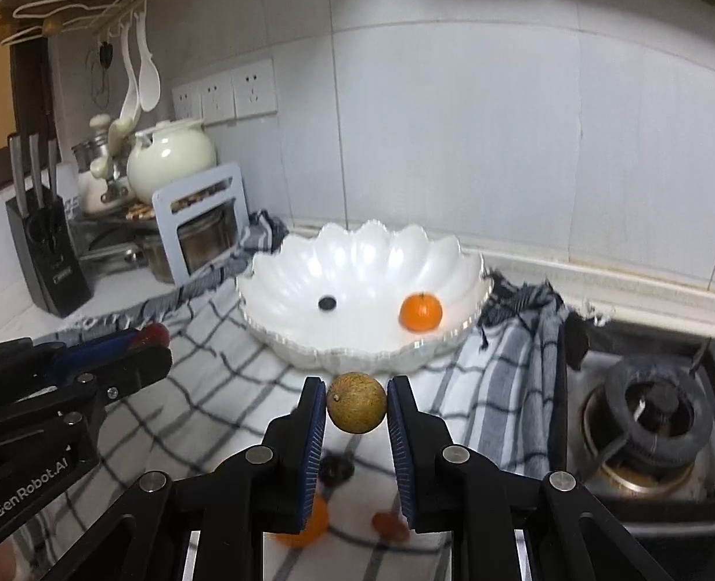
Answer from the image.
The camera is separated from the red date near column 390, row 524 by 20 cm.
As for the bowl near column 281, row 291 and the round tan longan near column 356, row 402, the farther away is the bowl.
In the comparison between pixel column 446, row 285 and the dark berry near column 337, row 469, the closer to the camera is the dark berry near column 337, row 469.
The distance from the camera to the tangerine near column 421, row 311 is 37 cm.
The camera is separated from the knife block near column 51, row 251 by 43 cm.
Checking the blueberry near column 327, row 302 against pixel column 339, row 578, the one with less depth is pixel column 339, row 578.
